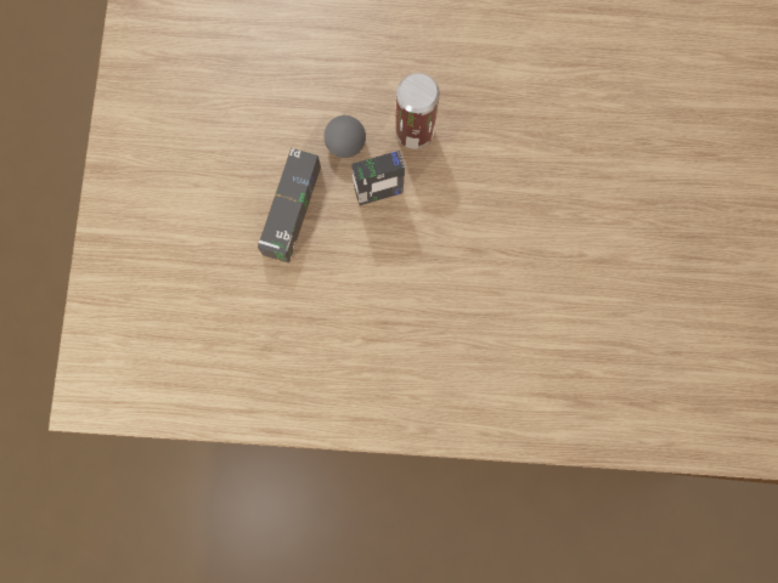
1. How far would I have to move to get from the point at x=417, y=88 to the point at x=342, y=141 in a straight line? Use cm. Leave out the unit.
13.2
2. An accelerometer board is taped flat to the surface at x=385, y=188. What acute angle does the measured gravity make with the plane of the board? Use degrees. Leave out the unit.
0
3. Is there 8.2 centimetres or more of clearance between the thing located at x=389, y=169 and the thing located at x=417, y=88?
No.
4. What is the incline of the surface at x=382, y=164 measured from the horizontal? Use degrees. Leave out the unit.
0
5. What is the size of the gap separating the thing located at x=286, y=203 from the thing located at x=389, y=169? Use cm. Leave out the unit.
5.3
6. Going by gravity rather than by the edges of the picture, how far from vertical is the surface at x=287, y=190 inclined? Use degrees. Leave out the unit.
90
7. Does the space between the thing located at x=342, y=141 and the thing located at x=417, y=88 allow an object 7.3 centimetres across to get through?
No.
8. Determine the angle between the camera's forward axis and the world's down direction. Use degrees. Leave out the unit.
10
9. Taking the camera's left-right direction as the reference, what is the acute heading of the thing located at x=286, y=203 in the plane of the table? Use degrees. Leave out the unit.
73
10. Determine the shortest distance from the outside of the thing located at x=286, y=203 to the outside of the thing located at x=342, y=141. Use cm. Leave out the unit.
1.9
